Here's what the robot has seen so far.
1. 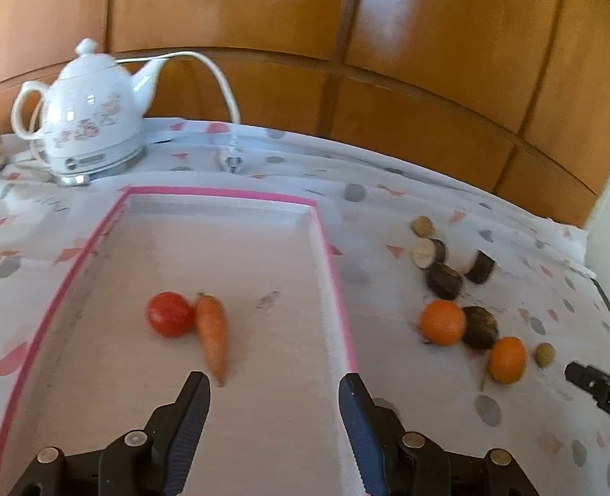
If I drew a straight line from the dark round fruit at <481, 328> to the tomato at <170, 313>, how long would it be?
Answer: approximately 9.7 inches
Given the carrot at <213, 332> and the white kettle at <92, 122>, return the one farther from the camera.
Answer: the white kettle
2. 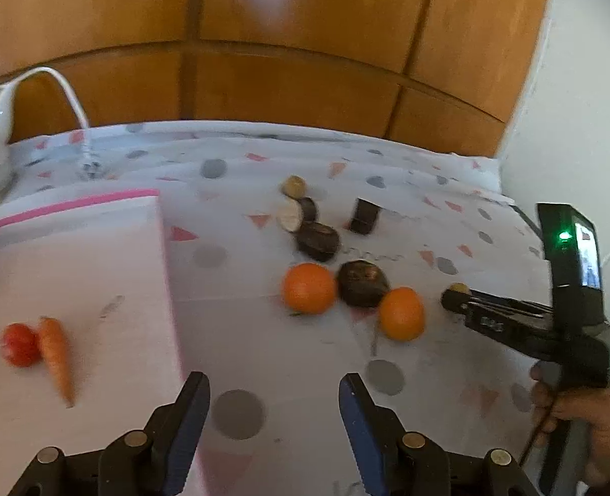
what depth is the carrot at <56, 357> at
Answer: approximately 5.0 inches
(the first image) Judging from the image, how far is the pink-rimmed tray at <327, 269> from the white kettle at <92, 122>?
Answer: approximately 12.8 inches
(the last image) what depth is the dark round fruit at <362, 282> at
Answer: approximately 9.4 inches
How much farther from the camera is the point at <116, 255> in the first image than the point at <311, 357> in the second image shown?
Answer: 1.3 inches
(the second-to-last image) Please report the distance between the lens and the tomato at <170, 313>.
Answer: approximately 6.7 inches
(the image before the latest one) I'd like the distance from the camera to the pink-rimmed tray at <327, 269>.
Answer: approximately 9.0 inches
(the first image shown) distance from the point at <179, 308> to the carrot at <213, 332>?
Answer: approximately 1.0 inches
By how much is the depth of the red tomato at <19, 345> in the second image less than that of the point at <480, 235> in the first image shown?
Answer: 12.1 inches
